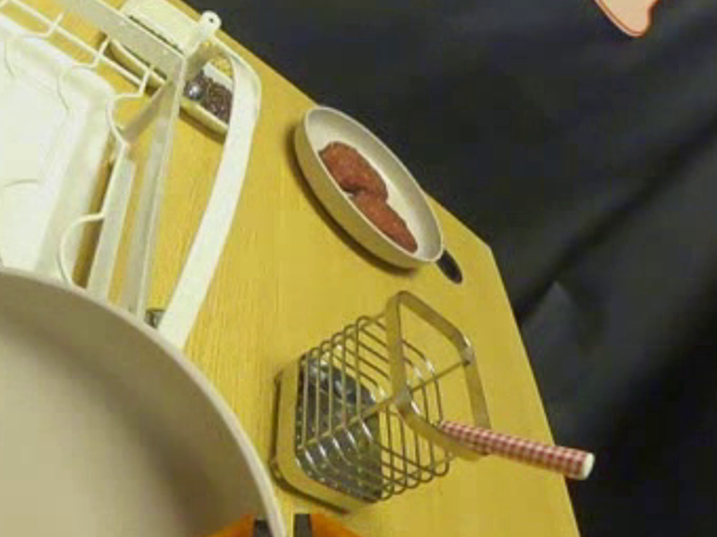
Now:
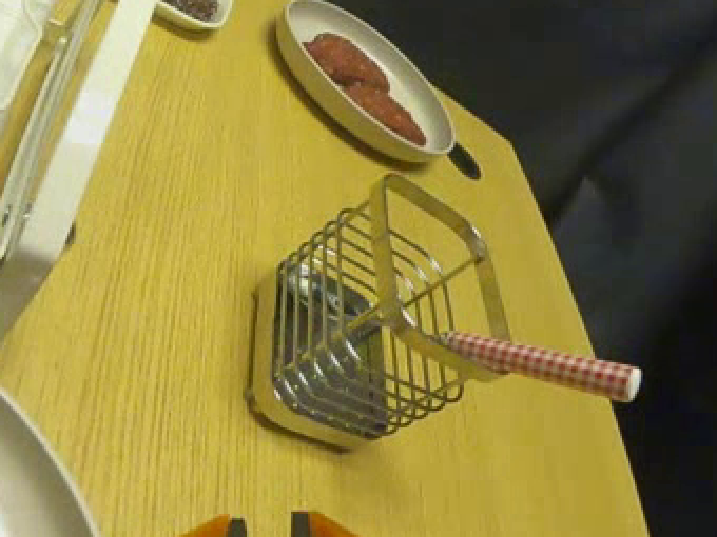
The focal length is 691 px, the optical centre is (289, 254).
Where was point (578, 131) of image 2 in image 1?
[553, 239]
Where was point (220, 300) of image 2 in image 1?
[248, 382]
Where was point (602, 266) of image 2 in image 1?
[564, 364]
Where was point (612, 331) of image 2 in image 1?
[570, 422]
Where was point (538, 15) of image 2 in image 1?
[525, 124]
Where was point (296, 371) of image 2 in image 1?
[316, 445]
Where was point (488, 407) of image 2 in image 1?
[463, 485]
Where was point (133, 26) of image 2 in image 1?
[238, 168]
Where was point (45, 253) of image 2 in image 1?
[166, 347]
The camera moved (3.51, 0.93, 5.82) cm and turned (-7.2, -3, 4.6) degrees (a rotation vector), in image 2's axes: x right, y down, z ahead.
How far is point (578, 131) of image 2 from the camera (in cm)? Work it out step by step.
Match in image 1: (553, 239)
Lens distortion: too large to triangulate
Depth ≈ 107.3 cm
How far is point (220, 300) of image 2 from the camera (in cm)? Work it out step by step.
Match in image 1: (248, 382)
Lens distortion: too large to triangulate
Depth ≈ 33.5 cm
